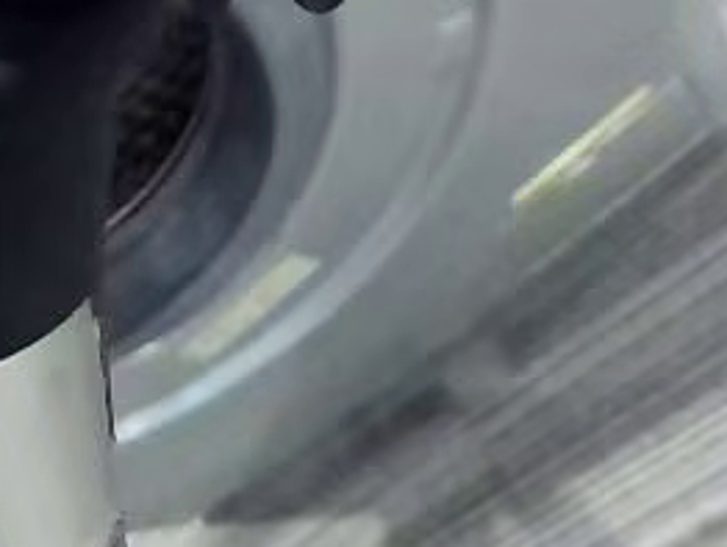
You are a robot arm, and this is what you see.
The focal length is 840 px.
Looking through the camera, the surface at (x=295, y=273) is about 43.5 centimeters away.
Measured from the camera, the farther of the surface at (x=323, y=162) and the surface at (x=678, y=142) is the surface at (x=678, y=142).
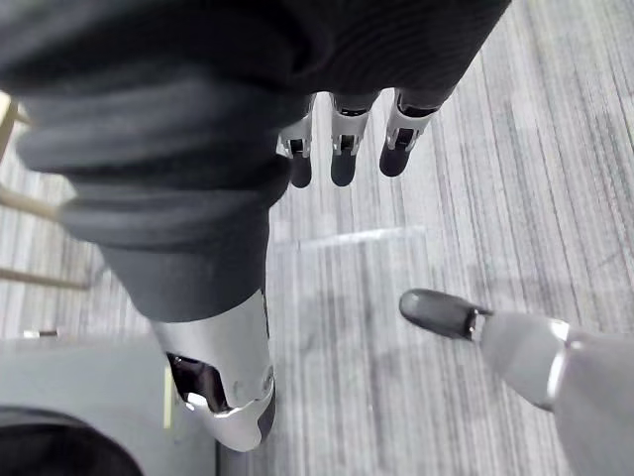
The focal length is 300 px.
Looking through the camera, the surface at (x=269, y=255) is about 63.9 centimeters away.
Measured from the camera, the farther of the surface at (x=239, y=39) and the surface at (x=461, y=340) is the surface at (x=461, y=340).
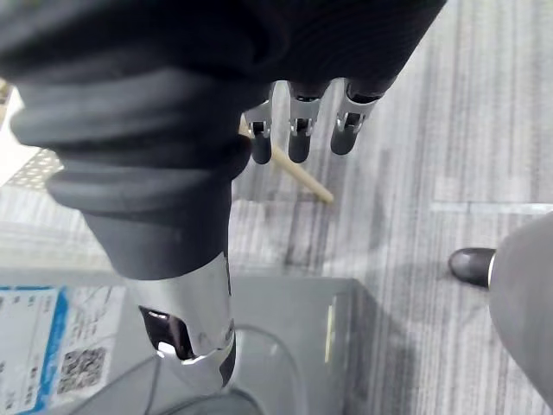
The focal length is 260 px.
Looking through the camera, the surface at (x=367, y=182) is about 59.7 centimeters away.
Measured from the camera, the farther of the surface at (x=192, y=298) and the surface at (x=360, y=299) is the surface at (x=360, y=299).
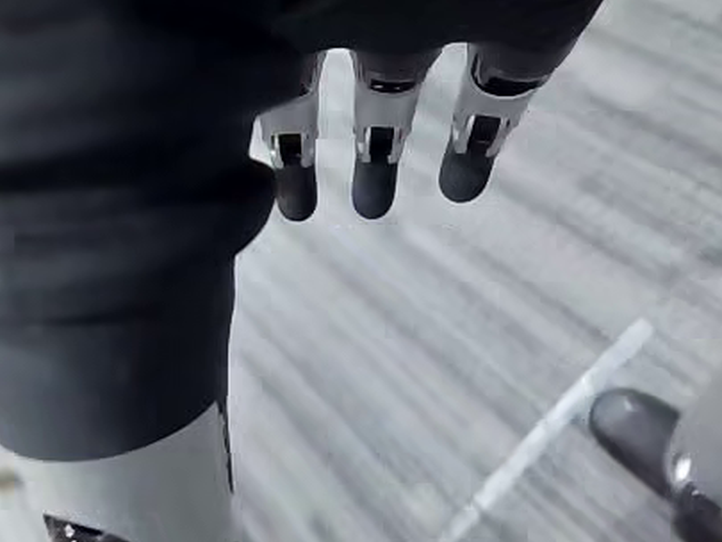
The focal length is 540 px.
Looking through the camera, the surface at (x=610, y=405) is about 53.2 centimeters away.
